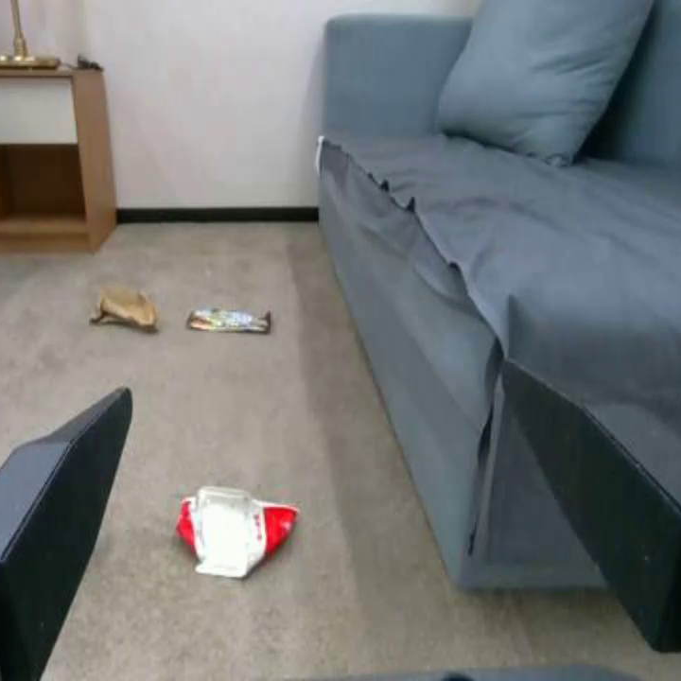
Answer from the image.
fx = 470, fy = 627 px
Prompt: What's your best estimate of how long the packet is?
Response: approx. 13.9 centimeters

